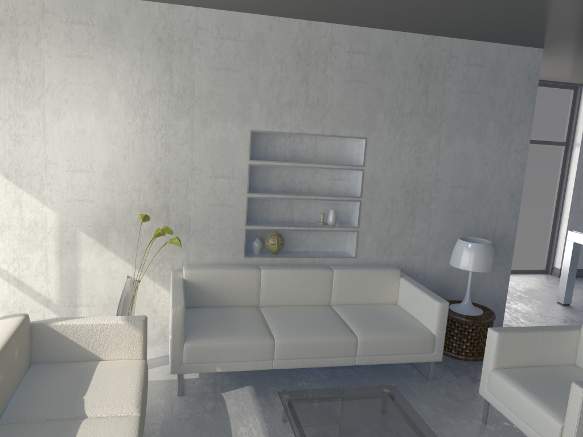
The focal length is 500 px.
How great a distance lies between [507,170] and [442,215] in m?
0.70

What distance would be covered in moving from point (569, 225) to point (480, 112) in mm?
3290

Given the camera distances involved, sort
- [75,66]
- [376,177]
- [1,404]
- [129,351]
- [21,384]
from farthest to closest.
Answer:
[376,177] → [75,66] → [129,351] → [21,384] → [1,404]

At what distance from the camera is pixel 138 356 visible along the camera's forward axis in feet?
9.37

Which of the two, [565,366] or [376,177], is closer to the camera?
[565,366]

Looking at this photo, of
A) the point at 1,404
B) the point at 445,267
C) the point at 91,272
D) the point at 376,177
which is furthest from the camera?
the point at 445,267

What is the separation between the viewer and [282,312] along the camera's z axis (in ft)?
12.1

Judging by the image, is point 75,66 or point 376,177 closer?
point 75,66

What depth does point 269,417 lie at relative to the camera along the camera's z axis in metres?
3.01

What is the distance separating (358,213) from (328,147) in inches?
23.6

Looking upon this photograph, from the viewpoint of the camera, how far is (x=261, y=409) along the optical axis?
309 cm

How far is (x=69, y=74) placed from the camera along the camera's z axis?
3438mm

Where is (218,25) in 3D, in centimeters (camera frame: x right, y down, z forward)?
(-52, -138, 360)

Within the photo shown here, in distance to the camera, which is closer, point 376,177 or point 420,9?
point 420,9

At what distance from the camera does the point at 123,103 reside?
3.55 m

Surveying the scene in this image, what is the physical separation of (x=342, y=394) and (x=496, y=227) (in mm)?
2313

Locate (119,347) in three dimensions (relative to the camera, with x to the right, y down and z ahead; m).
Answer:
(-0.96, 0.72, 2.82)

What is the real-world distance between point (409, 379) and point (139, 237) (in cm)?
222

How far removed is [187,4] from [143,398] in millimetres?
2574

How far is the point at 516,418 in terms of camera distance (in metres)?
2.80

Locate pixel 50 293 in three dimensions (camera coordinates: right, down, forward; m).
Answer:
(-1.75, 0.55, 3.68)

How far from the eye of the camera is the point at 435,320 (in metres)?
3.52

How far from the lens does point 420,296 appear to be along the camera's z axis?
147 inches
